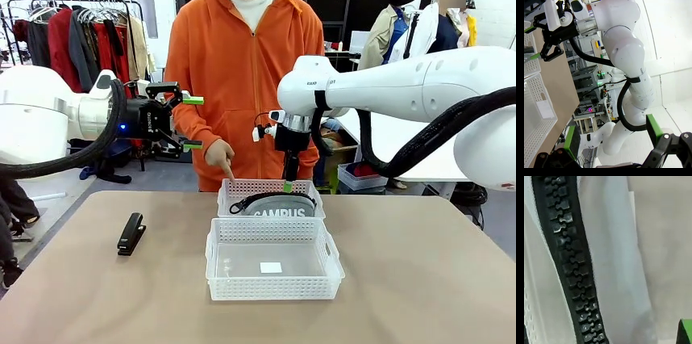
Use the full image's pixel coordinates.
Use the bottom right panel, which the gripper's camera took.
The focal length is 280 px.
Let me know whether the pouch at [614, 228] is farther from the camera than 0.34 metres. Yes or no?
no
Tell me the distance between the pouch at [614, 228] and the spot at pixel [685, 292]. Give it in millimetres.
Roughly 95 millimetres in a straight line.
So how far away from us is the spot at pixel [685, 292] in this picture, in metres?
The camera is 0.261 metres from the spot at pixel [685, 292].
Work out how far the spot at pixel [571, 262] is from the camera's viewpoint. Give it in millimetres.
174 millimetres.
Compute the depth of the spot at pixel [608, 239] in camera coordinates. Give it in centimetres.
Looks like 23.1 centimetres.
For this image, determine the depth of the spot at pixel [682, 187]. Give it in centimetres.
I'd estimate 23.4 centimetres.
